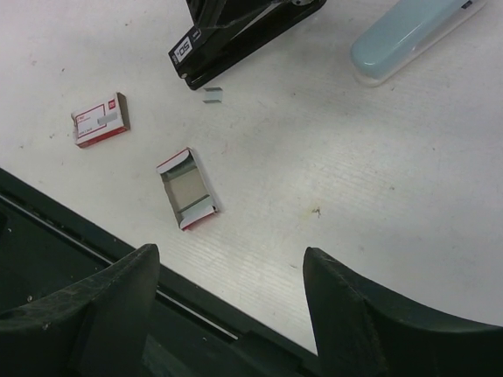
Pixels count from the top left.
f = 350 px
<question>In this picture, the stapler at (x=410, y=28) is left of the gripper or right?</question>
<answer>Right.</answer>
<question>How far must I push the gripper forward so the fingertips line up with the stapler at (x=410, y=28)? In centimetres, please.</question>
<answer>Approx. 16.1 centimetres.</answer>
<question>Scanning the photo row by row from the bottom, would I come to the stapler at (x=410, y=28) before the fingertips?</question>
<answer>No.</answer>
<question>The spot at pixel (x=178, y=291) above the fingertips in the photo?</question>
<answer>No.</answer>
